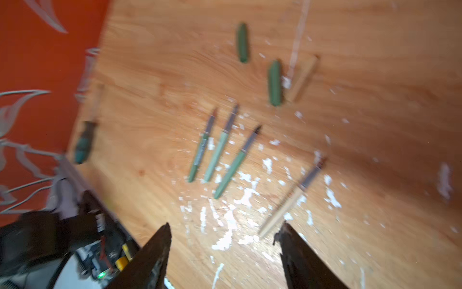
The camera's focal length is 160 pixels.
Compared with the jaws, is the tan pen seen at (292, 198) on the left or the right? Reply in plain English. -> The side of the gripper that the tan pen seen at (292, 198) is on is the right.
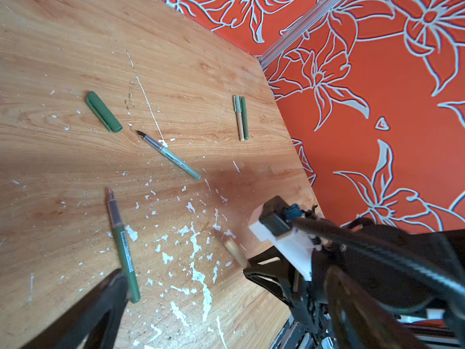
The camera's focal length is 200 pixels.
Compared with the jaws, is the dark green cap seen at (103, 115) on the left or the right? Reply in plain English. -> The side of the gripper that the dark green cap seen at (103, 115) is on is the left.
